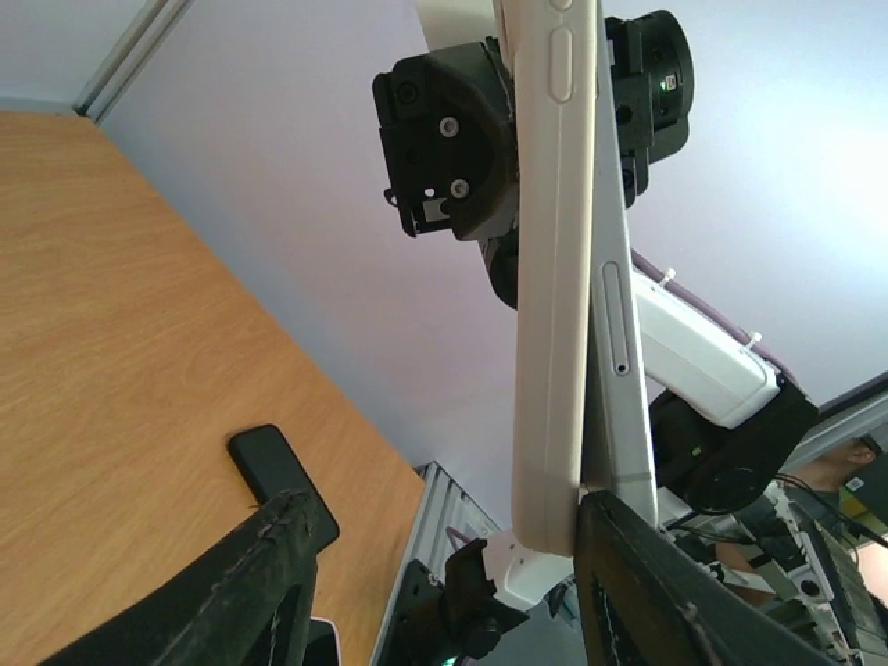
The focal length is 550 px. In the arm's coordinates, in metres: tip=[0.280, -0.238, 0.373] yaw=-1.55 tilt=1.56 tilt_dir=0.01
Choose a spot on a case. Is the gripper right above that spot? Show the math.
Case: at (554, 307)
Going straight down, the gripper lands at: (443, 521)
Error right in the image ≈ -0.014 m (as if seen from straight overhead; perspective puts the point's pixel right of the landing spot)
Error up in the image ≈ 0.012 m
Image right, in the arm's axes = (cos(yaw), sin(yaw)) = (cos(-1.55), sin(-1.55)) = (0.021, -1.000)
Image up, in the arm's axes = (-sin(yaw), cos(yaw)) = (1.000, 0.021)
Move = error right × image right + error up × image up = -0.014 × (0.021, -1.000) + 0.012 × (1.000, 0.021) = (0.012, 0.014) m
Goal = tip + move = (0.280, -0.238) + (0.012, 0.014) = (0.292, -0.224) m
Distance to move = √(0.012² + 0.014²) = 0.018 m
Lined up (within 0.02 m)? 0.018 < 0.02, so yes
